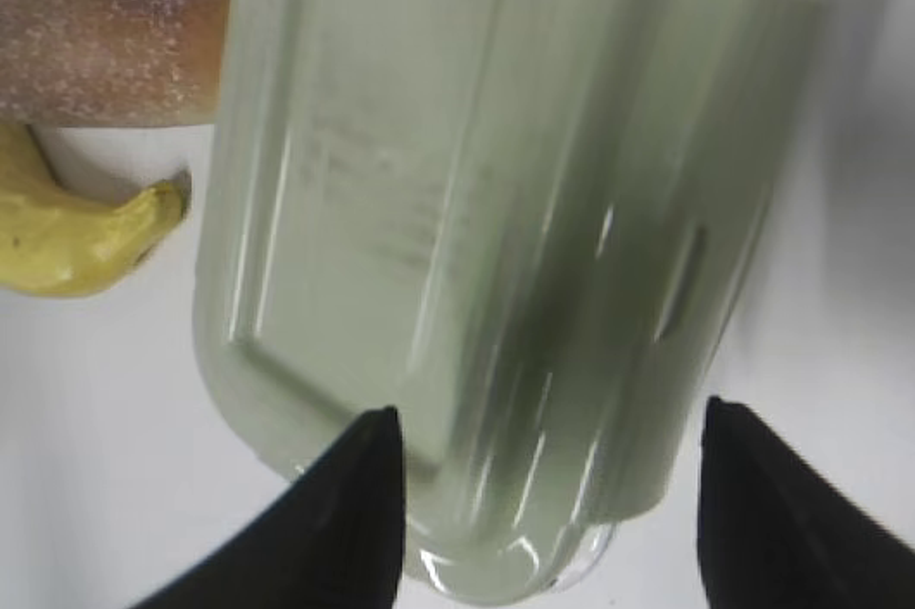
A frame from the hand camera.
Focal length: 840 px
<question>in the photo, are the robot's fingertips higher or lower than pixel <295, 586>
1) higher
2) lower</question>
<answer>1</answer>
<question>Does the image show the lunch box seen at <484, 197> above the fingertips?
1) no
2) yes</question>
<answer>2</answer>
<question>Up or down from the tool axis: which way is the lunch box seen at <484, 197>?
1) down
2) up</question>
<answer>2</answer>
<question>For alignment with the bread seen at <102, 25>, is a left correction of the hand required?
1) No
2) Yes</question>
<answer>2</answer>
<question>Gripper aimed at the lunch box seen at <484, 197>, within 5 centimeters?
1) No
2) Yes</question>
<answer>2</answer>
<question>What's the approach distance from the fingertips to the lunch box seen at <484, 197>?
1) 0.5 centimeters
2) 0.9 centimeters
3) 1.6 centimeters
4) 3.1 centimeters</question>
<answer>4</answer>
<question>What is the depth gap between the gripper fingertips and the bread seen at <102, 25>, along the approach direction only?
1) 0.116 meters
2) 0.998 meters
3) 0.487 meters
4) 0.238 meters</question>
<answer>1</answer>
